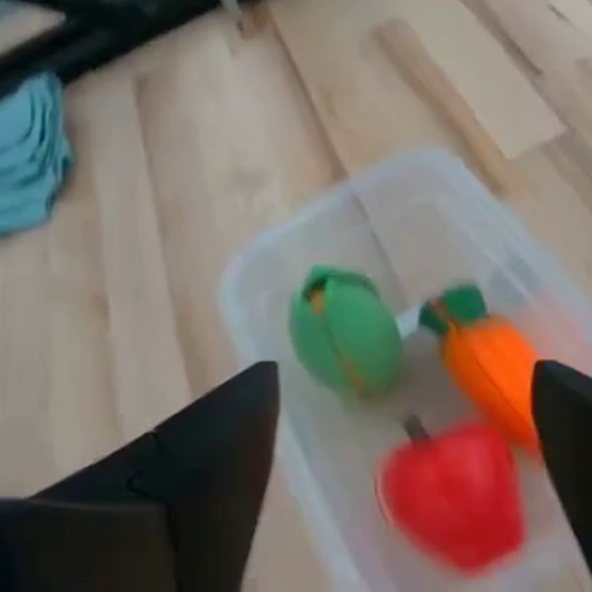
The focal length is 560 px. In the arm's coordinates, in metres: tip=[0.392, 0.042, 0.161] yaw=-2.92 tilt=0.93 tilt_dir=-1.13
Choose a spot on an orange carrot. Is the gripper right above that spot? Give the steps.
Orange carrot: at (498, 365)
Spot straight below the gripper: (479, 491)
Gap right in the image ≈ 0.013 m
Gap up in the image ≈ 0.053 m
Image right, in the arm's axes = (cos(yaw), sin(yaw)) = (cos(-2.92), sin(-2.92)) = (-0.976, -0.220)
Image up, in the arm's axes = (-sin(yaw), cos(yaw)) = (0.220, -0.976)
Move = gap right · image right + gap up · image up = 0.013 · (-0.976, -0.220) + 0.053 · (0.220, -0.976) = (-0.001, -0.055) m
New position = tip + move = (0.392, 0.042) + (-0.001, -0.055) = (0.391, -0.013) m
Length of the move = √((-0.001)² + (-0.055)²) = 0.055 m
Lined up (within 0.02 m)? 0.055 ≥ 0.02, so no
